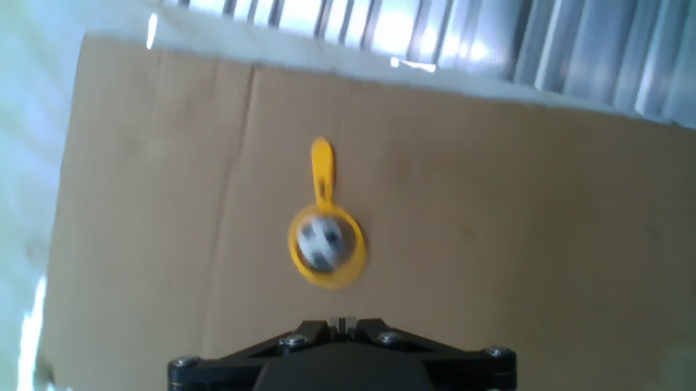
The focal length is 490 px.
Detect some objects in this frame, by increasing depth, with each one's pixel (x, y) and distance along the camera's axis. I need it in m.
- black and white ball: [321, 243], 0.371 m
- yellow strainer: [322, 154], 0.393 m

